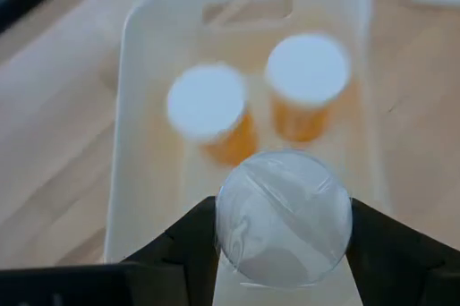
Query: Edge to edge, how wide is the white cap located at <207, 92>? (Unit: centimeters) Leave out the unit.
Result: 4.3
